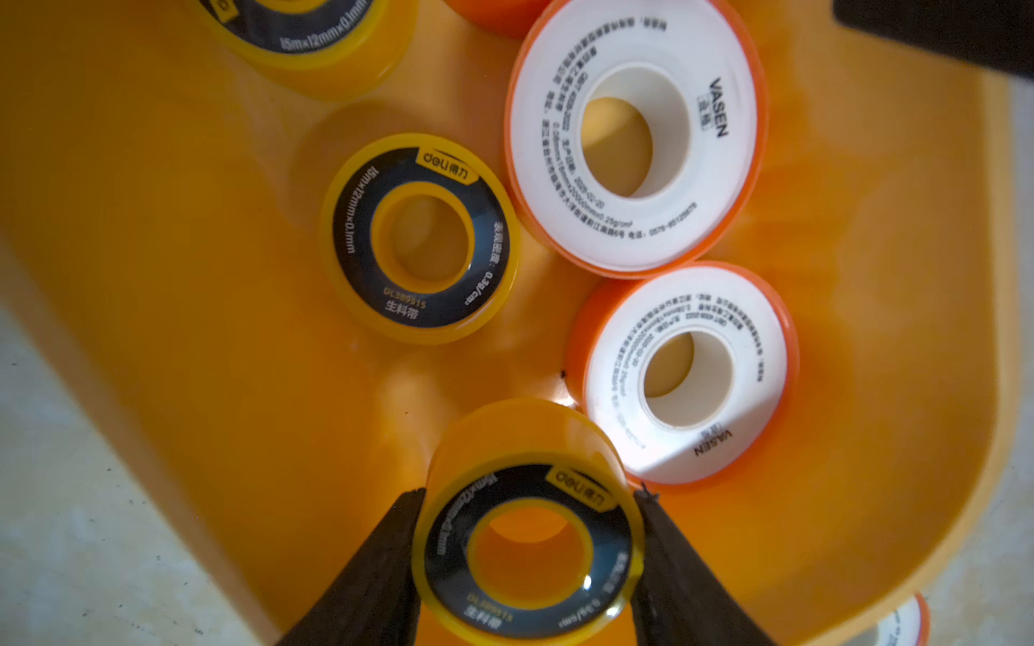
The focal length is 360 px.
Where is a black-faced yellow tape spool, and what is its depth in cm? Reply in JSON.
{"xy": [407, 167], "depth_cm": 9.7}
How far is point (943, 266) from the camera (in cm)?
9.1
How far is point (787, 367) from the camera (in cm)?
11.9
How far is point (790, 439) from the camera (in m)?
0.119
